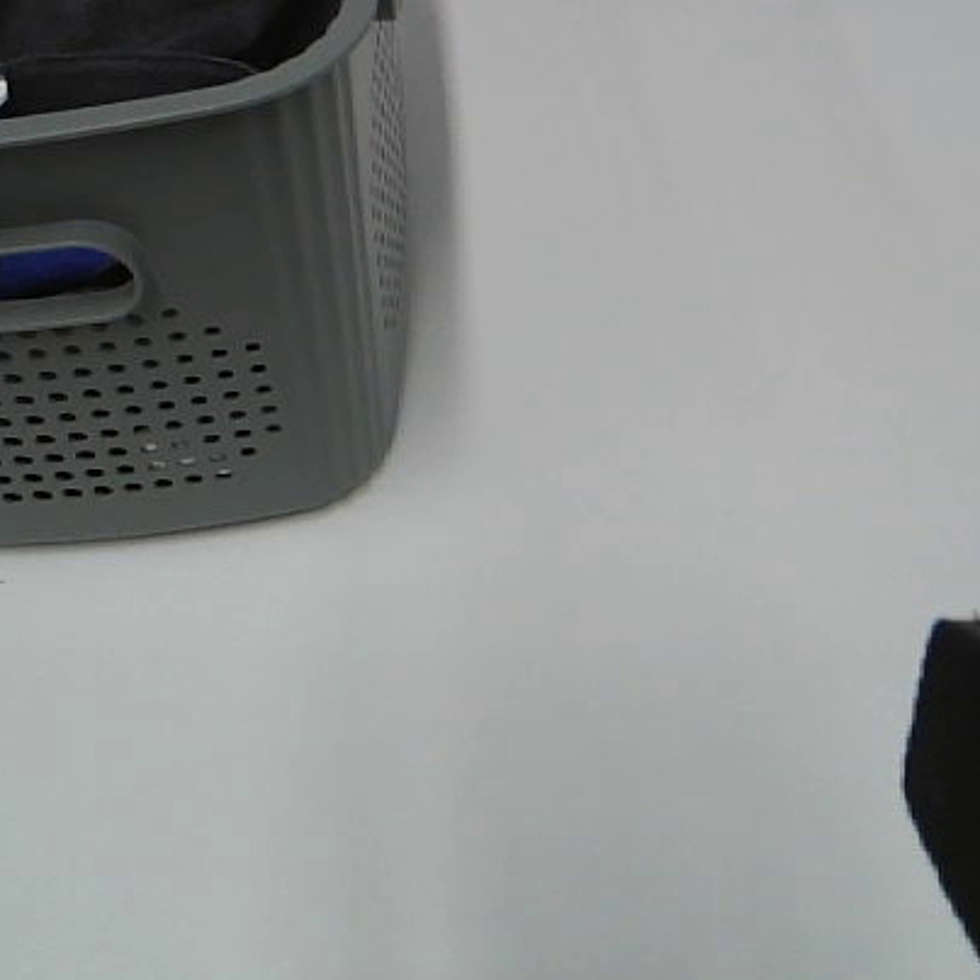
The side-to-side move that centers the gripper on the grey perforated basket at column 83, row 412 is 4.3 in to the left.
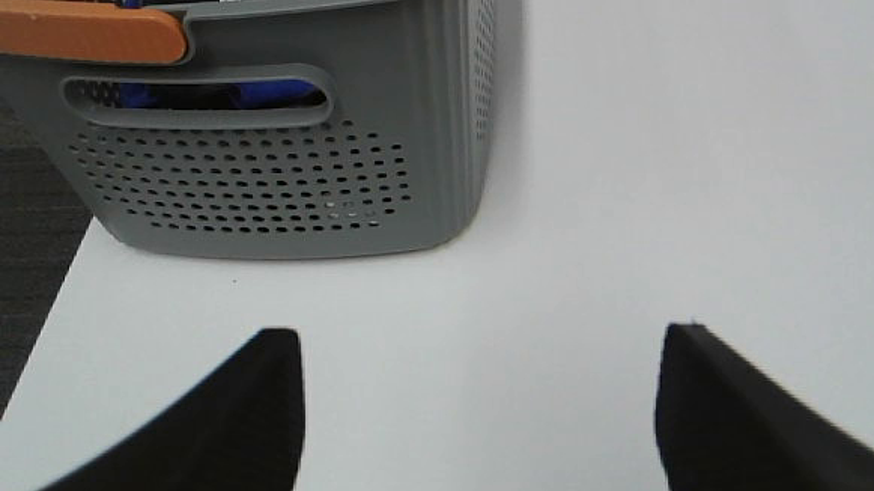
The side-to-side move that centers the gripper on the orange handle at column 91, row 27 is 5.9 in to the left.
